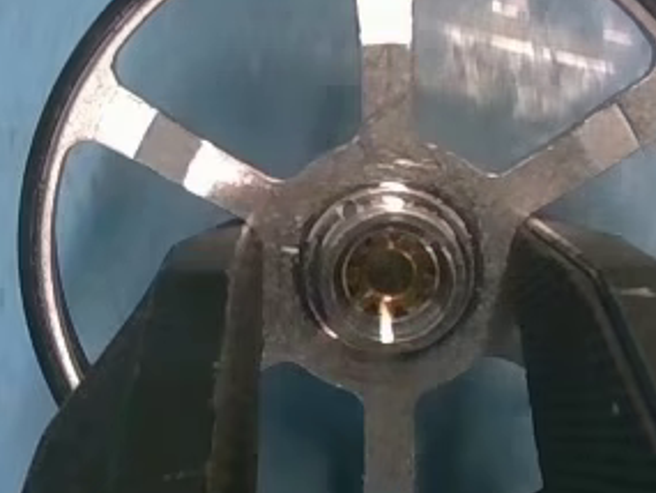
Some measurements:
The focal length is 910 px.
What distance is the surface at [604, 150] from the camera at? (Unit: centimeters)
Roughly 9.4 cm from the viewpoint.
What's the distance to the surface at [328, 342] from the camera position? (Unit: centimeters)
About 9.4 cm.
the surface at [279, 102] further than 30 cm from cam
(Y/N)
N
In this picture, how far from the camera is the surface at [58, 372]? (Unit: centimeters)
I'd estimate 10.2 cm.
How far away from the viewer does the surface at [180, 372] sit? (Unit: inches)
Looks like 2.7 in.
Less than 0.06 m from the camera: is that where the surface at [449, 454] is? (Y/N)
N
